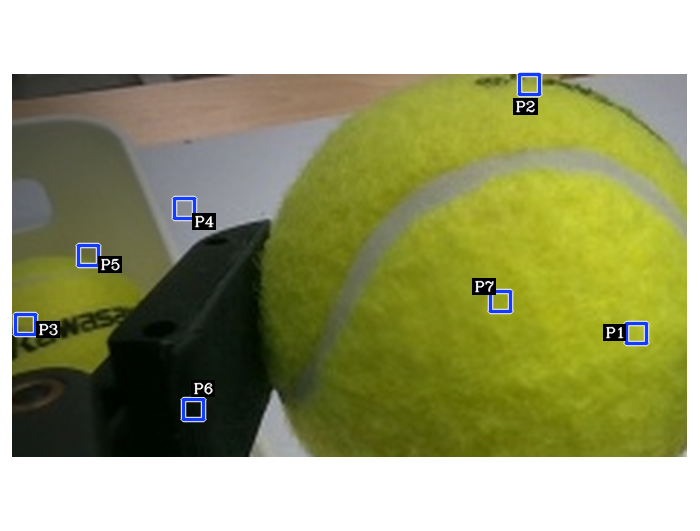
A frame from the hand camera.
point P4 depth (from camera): 13.9 in
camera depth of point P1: 2.3 in
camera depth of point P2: 2.8 in
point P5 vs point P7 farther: point P5
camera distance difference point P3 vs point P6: 5.3 in
